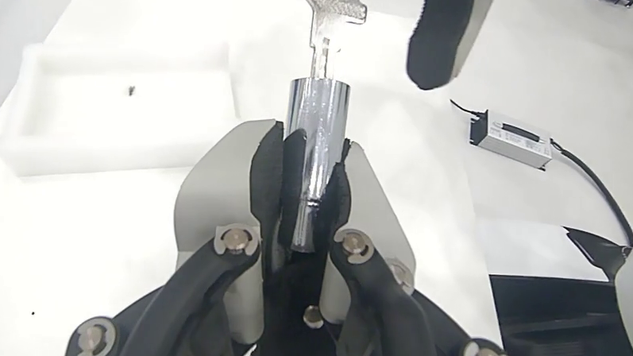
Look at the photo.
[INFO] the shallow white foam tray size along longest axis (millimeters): 251
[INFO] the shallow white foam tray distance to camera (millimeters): 452
